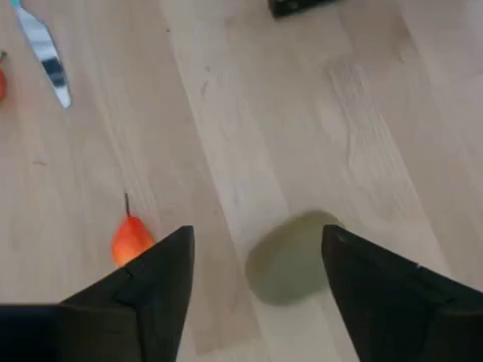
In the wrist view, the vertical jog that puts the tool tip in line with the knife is 81 mm up.
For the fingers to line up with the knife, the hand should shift 177 mm to the left.
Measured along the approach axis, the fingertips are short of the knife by 212 mm.
